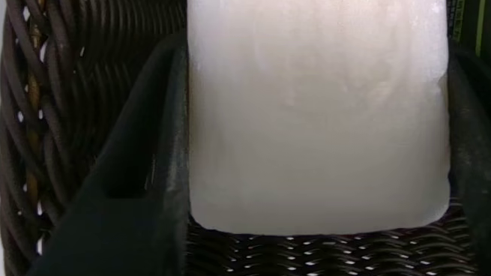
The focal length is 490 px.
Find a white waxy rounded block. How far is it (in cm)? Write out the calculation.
Position in the image: (315, 41)
Opposite edges: (187, 50), (446, 44)
Size in pixels = √((446 - 187)² + (50 - 44)²) = 259 px
Real size ≈ 6.2 cm
Distance from the camera = focal length · real size / size in pixels = 490 · 6.2 / 259 = 11.7 cm
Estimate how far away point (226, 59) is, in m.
0.113
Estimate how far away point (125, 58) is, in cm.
15.4
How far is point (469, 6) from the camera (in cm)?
13.5
